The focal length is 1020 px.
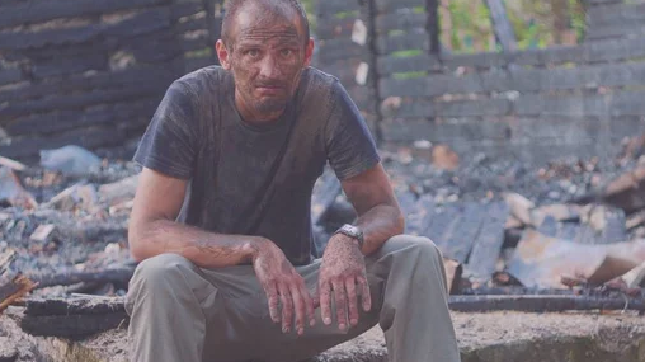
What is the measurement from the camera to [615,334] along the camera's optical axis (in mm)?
4429

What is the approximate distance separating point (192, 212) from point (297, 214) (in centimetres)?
37

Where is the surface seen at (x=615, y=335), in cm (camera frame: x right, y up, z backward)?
(128, -68, -443)

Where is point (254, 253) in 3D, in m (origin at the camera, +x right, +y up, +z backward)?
(-0.21, -0.23, -3.18)

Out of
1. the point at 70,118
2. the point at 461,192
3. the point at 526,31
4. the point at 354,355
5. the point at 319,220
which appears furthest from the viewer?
the point at 526,31

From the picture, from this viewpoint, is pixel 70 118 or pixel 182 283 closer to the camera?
pixel 182 283

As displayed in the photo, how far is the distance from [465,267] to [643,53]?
11.8 ft

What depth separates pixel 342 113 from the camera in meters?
3.49

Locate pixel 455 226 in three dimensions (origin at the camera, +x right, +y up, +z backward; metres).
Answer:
(1.02, -0.35, -7.79)

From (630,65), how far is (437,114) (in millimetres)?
2587

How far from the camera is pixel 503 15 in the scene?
1138cm

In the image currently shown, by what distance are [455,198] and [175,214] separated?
233 inches

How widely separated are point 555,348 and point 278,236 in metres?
1.47

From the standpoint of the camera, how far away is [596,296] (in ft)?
15.7

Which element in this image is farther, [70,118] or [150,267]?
[70,118]

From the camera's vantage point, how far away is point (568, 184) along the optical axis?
29.4 ft

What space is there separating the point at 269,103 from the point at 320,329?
760mm

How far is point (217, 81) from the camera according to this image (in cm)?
349

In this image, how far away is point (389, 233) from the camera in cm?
335

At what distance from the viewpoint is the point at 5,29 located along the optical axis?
37.0ft

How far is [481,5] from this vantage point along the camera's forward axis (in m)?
20.1

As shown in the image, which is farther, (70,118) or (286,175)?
(70,118)

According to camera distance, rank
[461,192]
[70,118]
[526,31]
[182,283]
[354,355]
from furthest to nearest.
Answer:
[526,31] > [70,118] > [461,192] > [354,355] > [182,283]
